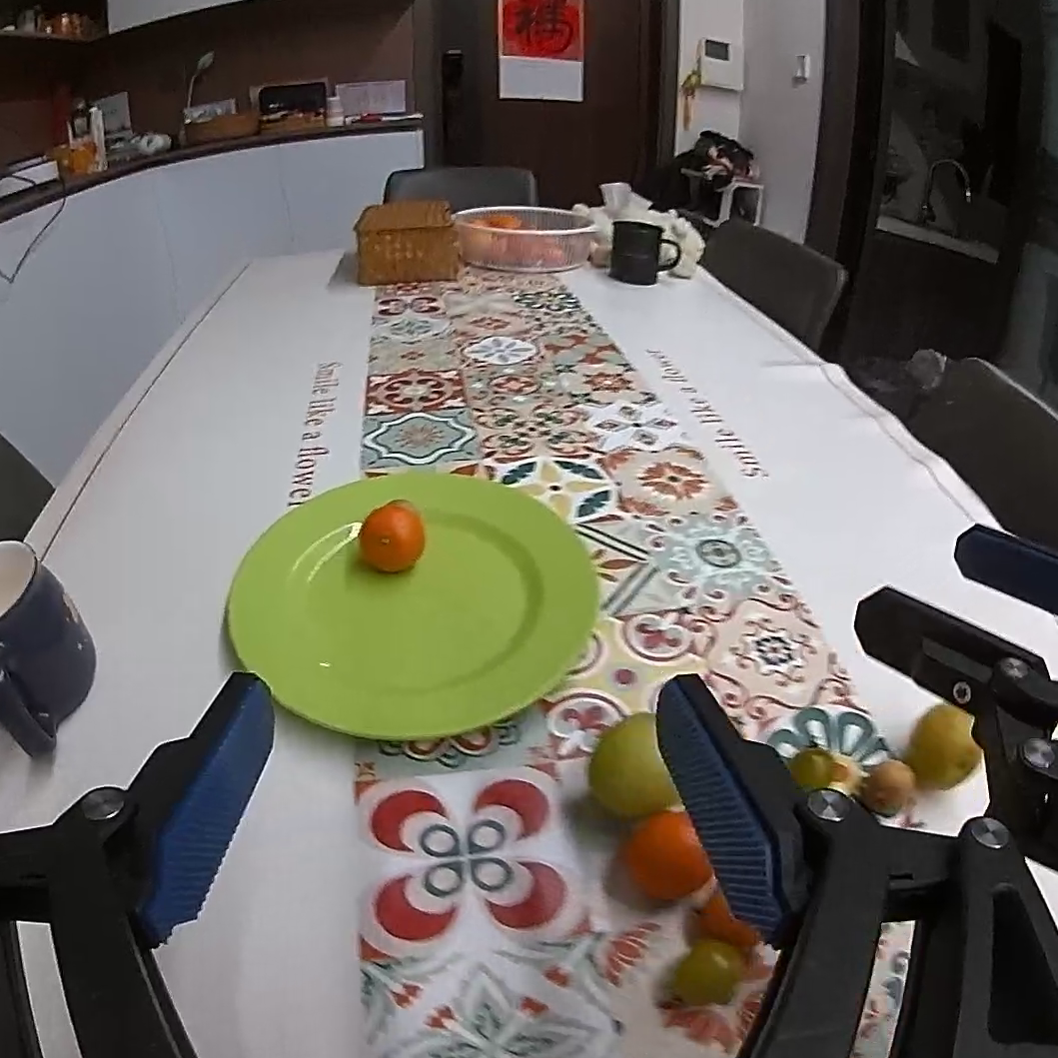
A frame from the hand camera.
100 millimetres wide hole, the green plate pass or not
No.
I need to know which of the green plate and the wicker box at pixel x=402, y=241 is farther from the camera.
The wicker box.
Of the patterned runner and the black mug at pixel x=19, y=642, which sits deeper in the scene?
The black mug.
